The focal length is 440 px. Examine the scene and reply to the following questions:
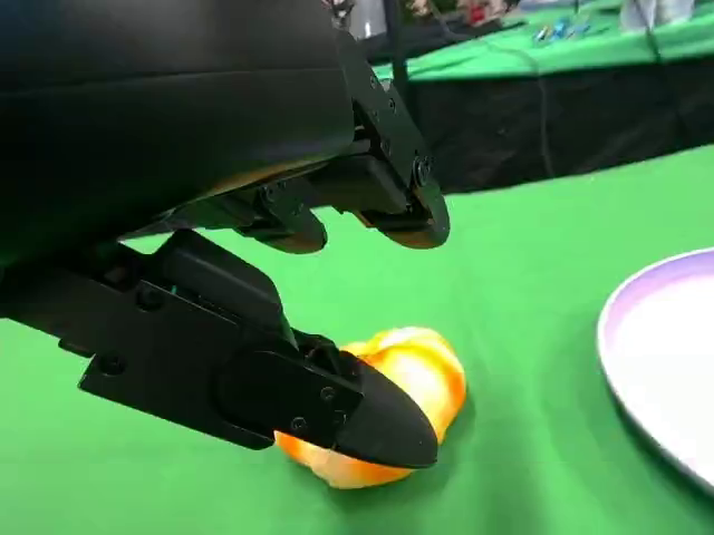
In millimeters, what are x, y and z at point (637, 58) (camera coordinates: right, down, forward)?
(443, -342, 701)

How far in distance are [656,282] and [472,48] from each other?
2.351 feet

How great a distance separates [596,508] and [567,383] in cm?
7.3

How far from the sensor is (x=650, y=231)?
36.0 cm

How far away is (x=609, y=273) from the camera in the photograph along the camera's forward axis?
32.3cm

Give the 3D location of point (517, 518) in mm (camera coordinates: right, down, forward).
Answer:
(66, 107, 186)

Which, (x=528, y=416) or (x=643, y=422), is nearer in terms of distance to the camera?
(x=643, y=422)

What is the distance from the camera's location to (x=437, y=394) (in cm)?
21.3

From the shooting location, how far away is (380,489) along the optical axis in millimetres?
212

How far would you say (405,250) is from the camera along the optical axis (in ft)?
1.38

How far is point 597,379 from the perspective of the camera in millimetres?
242

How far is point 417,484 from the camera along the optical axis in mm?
211

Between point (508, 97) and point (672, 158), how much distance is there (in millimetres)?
330

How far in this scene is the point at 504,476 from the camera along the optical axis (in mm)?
204

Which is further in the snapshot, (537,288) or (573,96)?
(573,96)

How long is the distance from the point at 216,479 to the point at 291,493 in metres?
0.05

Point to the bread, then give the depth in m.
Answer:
[427,379], 0.215 m
